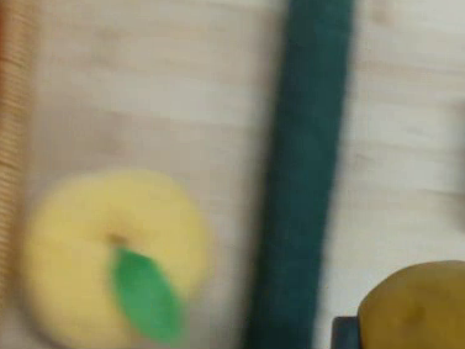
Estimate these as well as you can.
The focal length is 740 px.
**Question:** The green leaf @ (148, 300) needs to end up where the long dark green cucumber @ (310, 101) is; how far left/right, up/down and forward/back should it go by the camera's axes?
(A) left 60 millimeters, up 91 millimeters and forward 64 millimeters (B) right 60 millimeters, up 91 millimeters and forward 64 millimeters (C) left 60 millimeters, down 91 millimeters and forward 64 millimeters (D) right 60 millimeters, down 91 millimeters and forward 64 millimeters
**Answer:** (B)

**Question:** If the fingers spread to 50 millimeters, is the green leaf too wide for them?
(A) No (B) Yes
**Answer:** (A)

